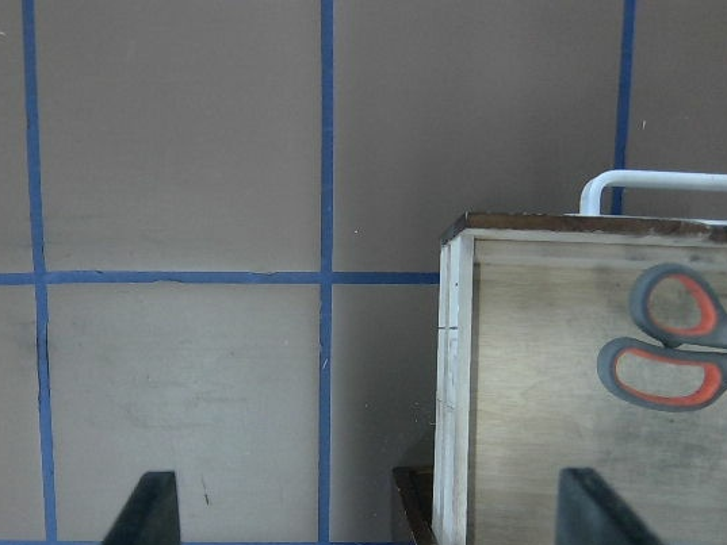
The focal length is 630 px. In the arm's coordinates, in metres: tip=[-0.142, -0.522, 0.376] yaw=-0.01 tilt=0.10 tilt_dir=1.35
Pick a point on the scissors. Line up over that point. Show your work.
Scissors: pixel (719, 332)
Where the gripper would land: (337, 321)
Offset right in the picture ≈ 0.224 m
Offset up in the picture ≈ 0.007 m
Picture right, in the arm's axes = (cos(yaw), sin(yaw)) = (cos(-0.01), sin(-0.01)) = (1.000, -0.010)
Picture up, in the arm's axes = (-sin(yaw), cos(yaw)) = (0.010, 1.000)
Move = offset right · picture right + offset up · picture up = 0.224 · (1.000, -0.010) + 0.007 · (0.010, 1.000) = (0.224, 0.005) m
New position = tip + move = (-0.142, -0.522) + (0.224, 0.005) = (0.082, -0.517) m
Distance to move = √(0.224² + 0.005²) = 0.224 m
Lined up before moving (within 0.02 m)? 0.224 ≥ 0.02, so no
